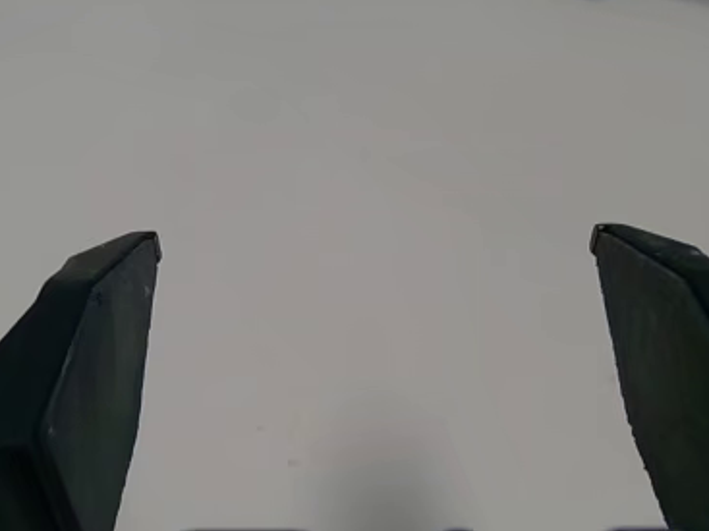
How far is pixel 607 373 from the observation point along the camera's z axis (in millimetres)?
237

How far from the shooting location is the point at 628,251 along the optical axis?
4.48 inches

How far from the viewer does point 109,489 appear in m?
0.09

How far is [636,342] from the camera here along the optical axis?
0.11m

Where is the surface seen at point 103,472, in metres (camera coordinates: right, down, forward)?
(-0.030, 0.025, 0.090)

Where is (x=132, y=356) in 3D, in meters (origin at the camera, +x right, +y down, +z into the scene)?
(-0.031, 0.013, 0.107)

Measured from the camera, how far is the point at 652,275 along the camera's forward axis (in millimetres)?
107

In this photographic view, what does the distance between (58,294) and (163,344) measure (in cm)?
12.1

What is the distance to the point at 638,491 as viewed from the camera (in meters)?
0.21

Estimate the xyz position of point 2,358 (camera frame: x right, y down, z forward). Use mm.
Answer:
(-39, 10, 84)

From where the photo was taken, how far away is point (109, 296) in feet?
0.33

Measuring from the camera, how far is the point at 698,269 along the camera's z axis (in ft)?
0.33

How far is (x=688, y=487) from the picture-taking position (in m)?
0.09
